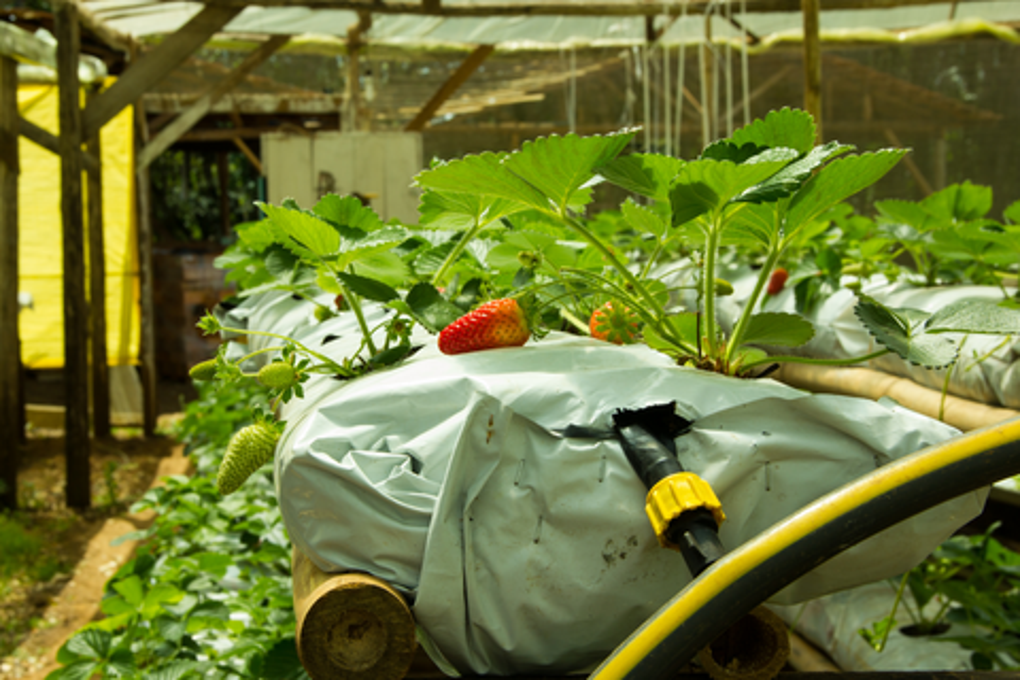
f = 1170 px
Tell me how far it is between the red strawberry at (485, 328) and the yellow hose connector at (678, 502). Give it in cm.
About 12.4cm.
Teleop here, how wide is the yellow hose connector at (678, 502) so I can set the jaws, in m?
About 0.028m.
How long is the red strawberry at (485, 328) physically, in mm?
About 39mm.
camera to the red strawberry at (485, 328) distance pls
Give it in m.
About 0.528m.
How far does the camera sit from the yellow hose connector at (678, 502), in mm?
About 460mm.
